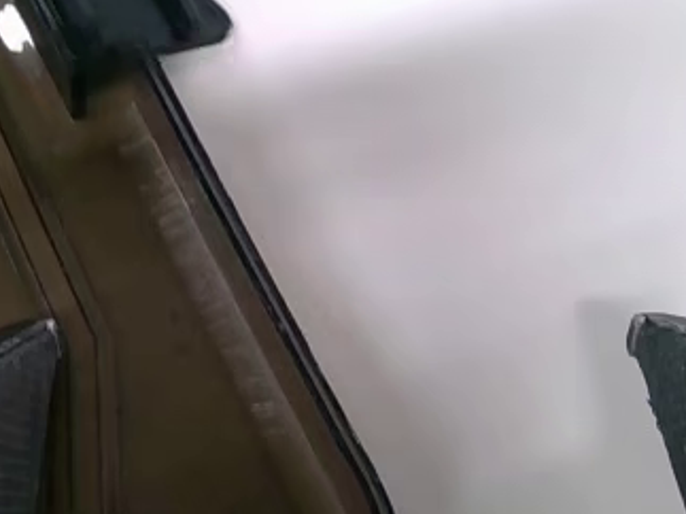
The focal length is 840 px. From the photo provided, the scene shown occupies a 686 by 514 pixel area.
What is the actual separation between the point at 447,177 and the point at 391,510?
0.05 m

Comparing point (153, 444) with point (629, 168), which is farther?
point (629, 168)

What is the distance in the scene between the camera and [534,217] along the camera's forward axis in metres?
0.13

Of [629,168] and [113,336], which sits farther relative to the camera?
[629,168]

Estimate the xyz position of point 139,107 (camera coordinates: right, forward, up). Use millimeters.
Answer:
(-28, 115, 21)

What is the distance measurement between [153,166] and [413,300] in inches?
1.58

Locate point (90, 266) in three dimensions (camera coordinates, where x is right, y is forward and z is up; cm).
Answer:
(-3.2, 10.5, -0.1)

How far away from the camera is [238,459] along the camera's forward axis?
99mm

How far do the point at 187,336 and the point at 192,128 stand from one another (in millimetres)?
30

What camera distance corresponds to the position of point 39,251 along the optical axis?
0.342 ft

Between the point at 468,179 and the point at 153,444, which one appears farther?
the point at 468,179

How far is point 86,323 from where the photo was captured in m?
0.10

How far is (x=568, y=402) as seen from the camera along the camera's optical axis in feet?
0.39

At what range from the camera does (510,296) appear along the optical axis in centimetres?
12.4

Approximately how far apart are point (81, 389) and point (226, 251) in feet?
0.08

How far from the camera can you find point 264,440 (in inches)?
3.97

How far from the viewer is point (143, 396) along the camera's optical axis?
99mm

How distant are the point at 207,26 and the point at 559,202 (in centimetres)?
5.9

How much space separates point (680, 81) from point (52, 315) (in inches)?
4.33

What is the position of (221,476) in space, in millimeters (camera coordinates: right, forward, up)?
(-14, 98, -26)

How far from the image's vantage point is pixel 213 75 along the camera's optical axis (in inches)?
4.99
